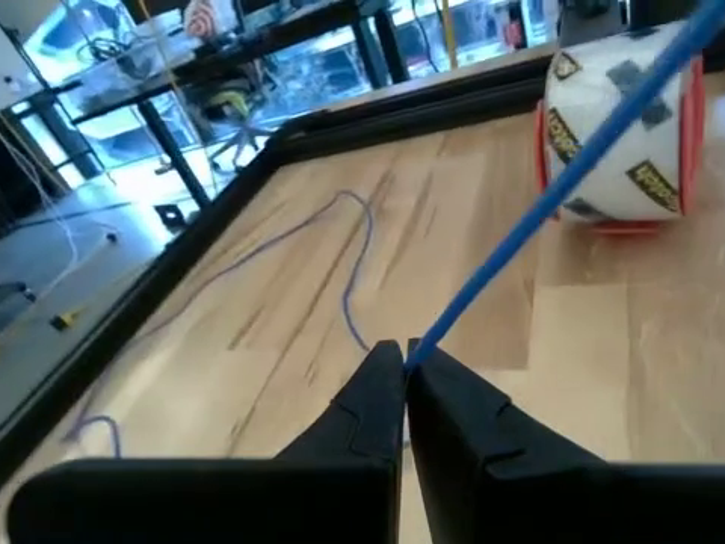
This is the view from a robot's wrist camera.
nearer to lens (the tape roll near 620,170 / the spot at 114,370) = The tape roll near 620,170.
